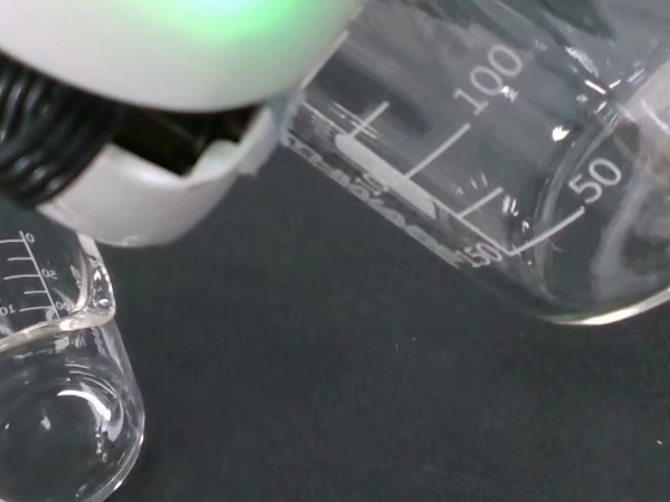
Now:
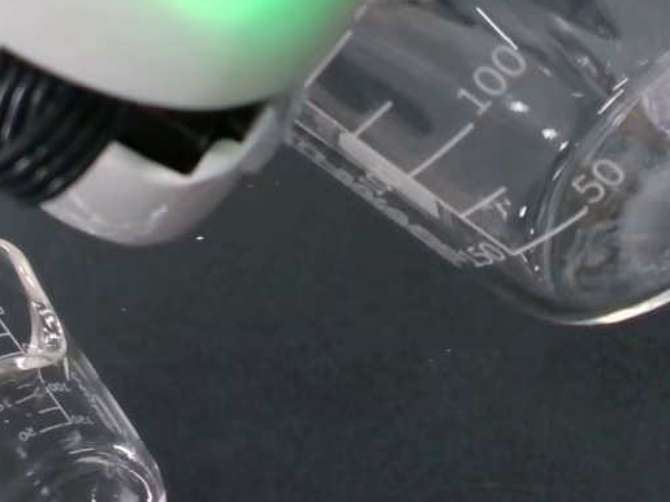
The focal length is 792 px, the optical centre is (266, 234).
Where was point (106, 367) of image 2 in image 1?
hidden
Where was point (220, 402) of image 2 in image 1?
[202, 342]
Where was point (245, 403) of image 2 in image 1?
[225, 348]
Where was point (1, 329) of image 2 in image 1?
[27, 255]
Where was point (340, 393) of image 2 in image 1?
[313, 357]
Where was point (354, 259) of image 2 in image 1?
[344, 230]
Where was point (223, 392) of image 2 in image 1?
[206, 332]
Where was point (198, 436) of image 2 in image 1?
[179, 370]
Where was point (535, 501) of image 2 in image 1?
[466, 489]
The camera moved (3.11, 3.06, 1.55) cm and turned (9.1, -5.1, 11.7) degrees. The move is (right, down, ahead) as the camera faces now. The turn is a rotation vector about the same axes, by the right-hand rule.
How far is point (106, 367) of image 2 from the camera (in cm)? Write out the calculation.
Same point in image 1: hidden, so can't triangulate
Depth: about 29.9 cm
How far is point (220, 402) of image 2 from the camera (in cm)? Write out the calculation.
Same point in image 1: (202, 342)
Lens distortion: small
Corrected for the turn = (202, 342) rotated by (-9.1, 5.1, -11.7) degrees = (308, 477)
Shift in x = 308 - 220 = 88 px
Pixels from centre = 308 - 266 = 42 px
Depth = (focal length * move right - pixels from centre * move ahead) / shift = (792 * 3.11 - 42 * 1.55) / 88 = (2463.12 - 65.1) / 88 = 2398.02 / 88 = 27.3 cm
